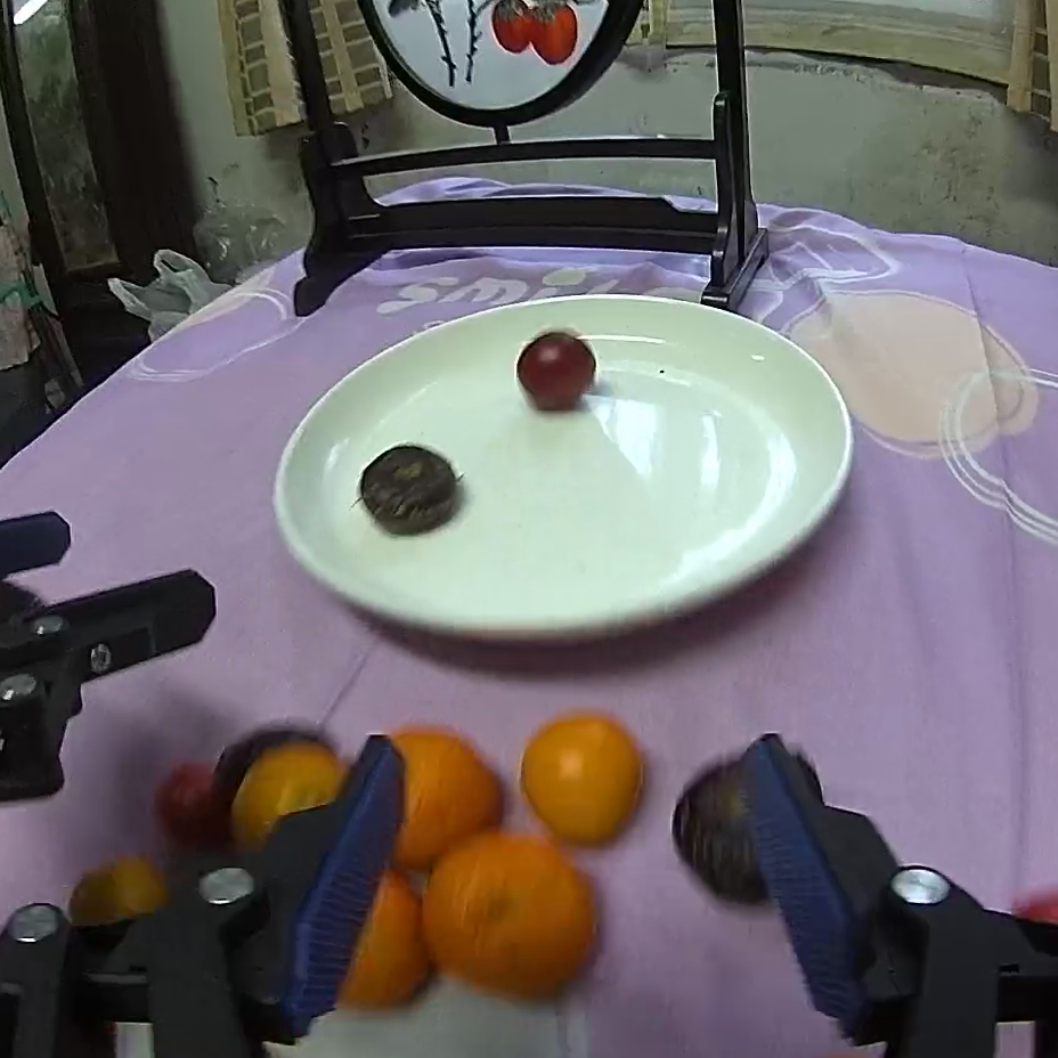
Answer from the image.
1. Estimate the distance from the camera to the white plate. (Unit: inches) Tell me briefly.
About 12.5 in.
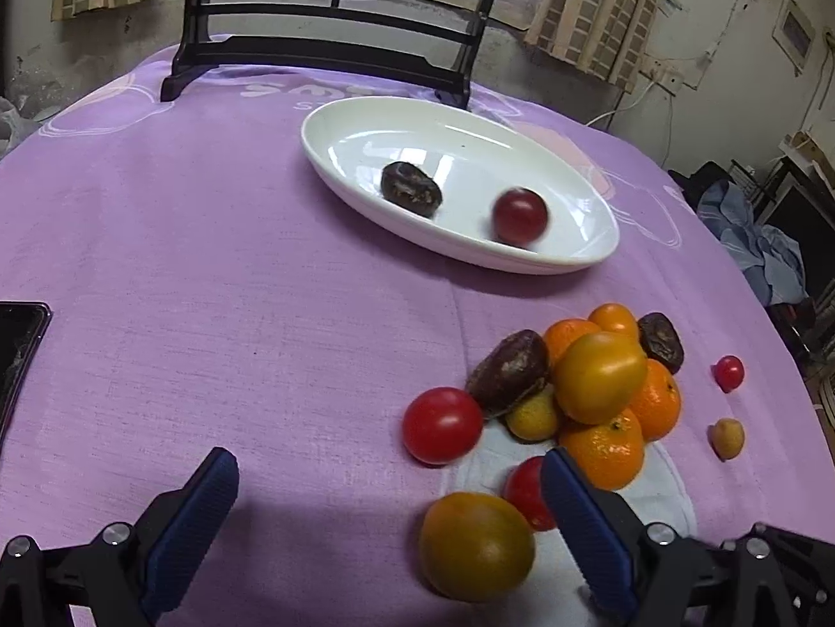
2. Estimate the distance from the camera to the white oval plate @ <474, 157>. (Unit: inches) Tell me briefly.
About 13.2 in.
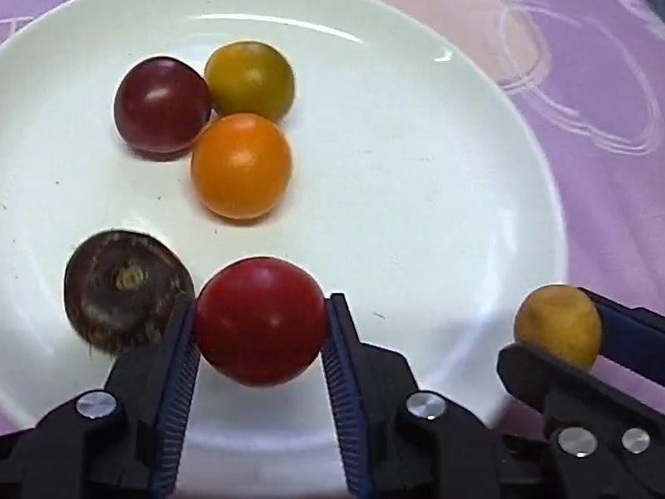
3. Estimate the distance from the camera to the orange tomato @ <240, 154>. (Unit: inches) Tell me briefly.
About 7.0 in.
